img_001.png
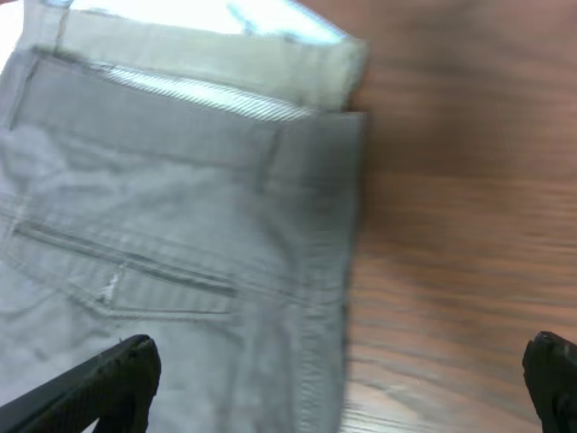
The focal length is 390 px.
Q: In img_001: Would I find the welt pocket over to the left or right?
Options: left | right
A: left
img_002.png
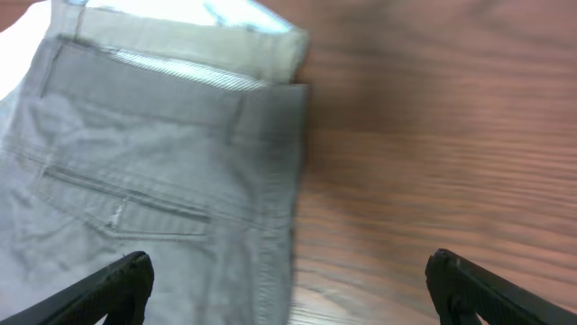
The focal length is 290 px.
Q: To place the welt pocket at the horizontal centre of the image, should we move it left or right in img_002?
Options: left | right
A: right
